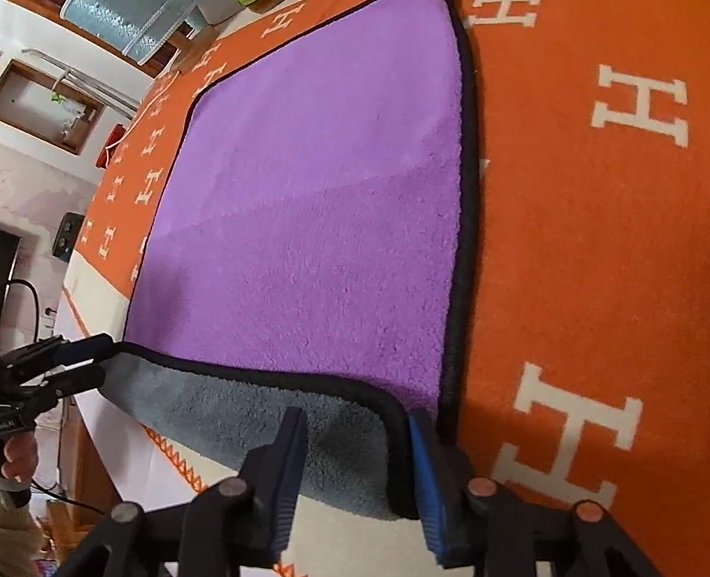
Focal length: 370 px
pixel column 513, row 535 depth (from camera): 0.06 m
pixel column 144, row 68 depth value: 1.08 m
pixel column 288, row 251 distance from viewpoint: 0.19 m
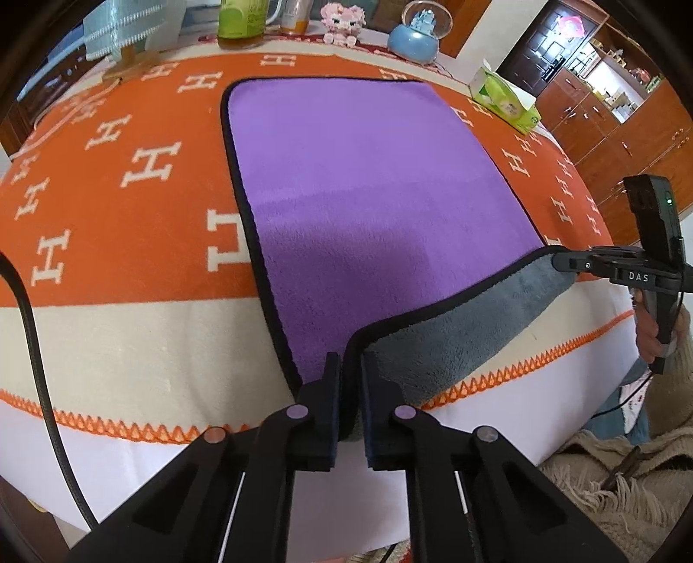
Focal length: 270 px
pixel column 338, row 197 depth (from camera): 0.18 m
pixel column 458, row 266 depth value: 0.19 m
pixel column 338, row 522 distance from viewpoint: 0.11 m
